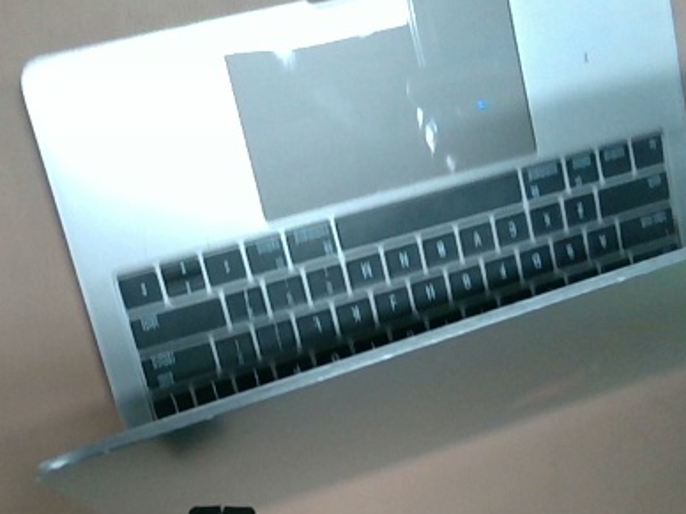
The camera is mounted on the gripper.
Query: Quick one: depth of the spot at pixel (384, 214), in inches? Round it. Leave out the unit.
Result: 13
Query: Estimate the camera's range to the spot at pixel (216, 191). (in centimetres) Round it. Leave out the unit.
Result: 29
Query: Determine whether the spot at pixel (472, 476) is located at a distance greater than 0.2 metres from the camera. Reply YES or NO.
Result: YES.
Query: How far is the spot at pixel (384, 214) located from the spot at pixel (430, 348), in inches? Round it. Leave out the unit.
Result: 3
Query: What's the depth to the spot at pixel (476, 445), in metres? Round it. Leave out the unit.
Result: 0.35
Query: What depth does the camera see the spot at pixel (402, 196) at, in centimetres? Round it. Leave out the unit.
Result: 32
